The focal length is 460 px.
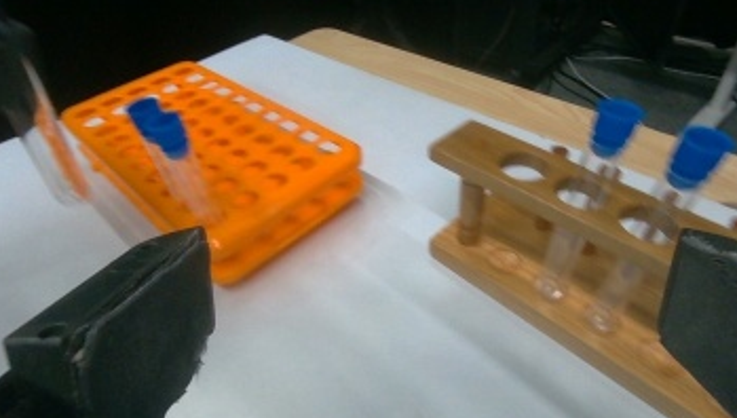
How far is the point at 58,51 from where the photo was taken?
0.946 meters

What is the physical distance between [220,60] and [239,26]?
2.748 ft

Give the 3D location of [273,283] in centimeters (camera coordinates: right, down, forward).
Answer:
(-5.9, 4.7, 29.0)

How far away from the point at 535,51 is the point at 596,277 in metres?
1.567

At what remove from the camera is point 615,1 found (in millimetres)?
1761

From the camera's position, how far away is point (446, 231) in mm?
287

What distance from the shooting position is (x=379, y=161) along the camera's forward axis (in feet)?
1.234

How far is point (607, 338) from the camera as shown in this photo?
220 mm

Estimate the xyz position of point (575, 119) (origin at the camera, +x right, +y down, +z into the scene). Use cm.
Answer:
(19.7, -8.6, 43.0)

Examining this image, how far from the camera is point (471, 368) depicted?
0.764 ft

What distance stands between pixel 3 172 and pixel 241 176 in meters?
0.274

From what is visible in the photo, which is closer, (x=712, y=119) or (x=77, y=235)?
(x=77, y=235)

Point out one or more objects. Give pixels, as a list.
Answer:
- wooden rack (575, 273)

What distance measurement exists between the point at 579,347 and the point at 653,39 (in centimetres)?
161.0

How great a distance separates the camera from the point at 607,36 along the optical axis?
1881 mm

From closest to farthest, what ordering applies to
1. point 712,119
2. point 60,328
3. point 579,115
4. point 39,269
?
1. point 60,328
2. point 39,269
3. point 579,115
4. point 712,119

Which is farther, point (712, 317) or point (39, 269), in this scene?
point (39, 269)

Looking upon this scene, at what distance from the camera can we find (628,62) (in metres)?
1.761
